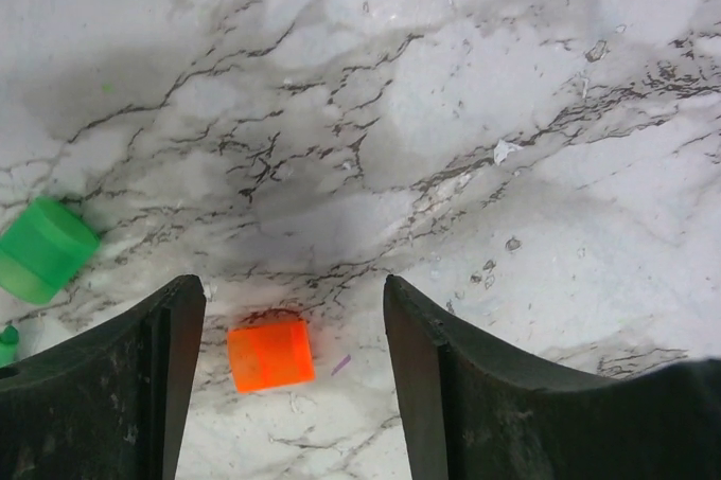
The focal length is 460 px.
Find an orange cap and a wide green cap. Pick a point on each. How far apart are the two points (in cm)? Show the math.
Orange cap: at (269, 352), depth ≈ 17.2 cm
Wide green cap: at (45, 247), depth ≈ 15.3 cm
Offset in the image plane ≈ 8.4 cm
Depth offset = 17.2 − 15.3 = 1.9 cm
Distance = √(offset in the image plane² + depth offset²) = √(8.4² + 1.9²) = 8.6 cm
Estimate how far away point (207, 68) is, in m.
0.150
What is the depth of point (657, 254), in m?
0.182
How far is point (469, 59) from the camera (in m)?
0.153
